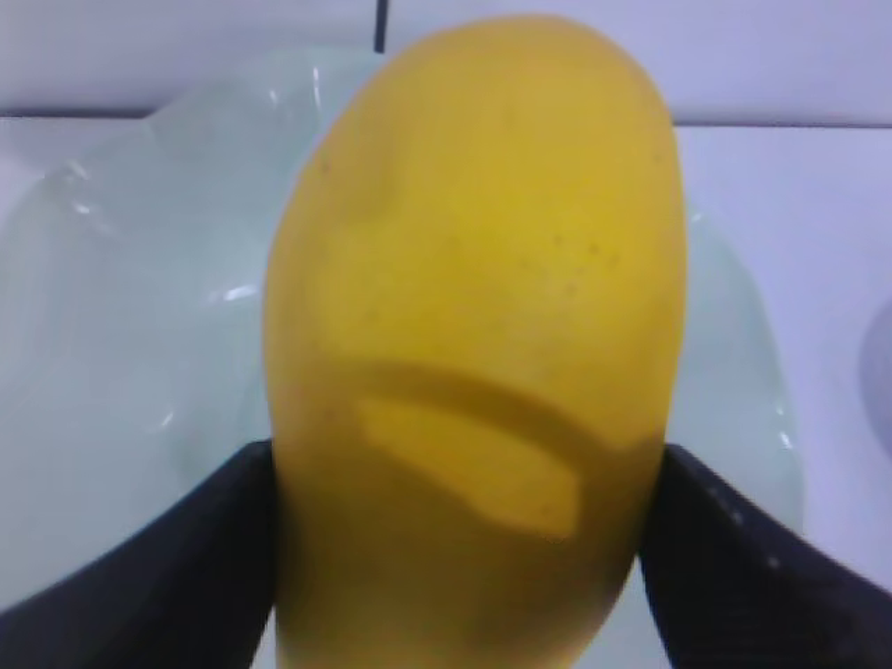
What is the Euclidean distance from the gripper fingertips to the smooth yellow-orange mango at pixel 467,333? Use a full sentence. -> From the end effector fingertips to the smooth yellow-orange mango at pixel 467,333 it is 1.9 inches.
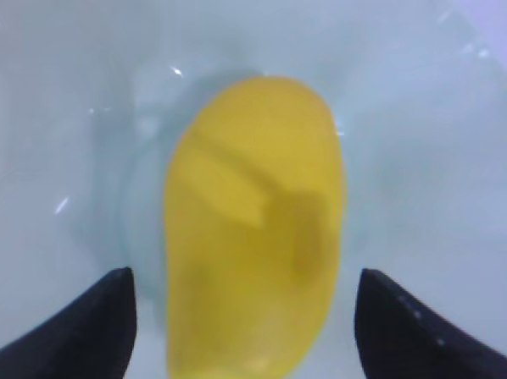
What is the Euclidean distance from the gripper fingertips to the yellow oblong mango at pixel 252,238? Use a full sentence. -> From the end effector fingertips to the yellow oblong mango at pixel 252,238 it is 0.8 inches.
